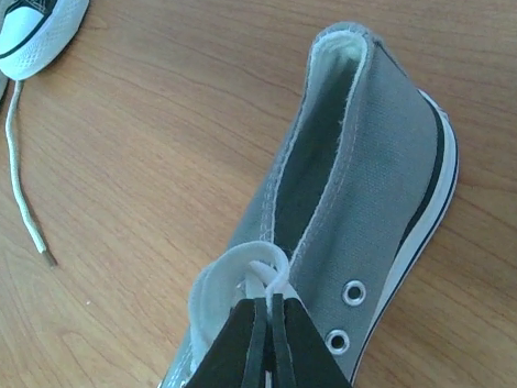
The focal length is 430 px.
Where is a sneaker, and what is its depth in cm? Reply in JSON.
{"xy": [344, 212], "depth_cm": 14.4}
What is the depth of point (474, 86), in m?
0.184
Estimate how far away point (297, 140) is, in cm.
15.1
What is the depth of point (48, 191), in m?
0.333
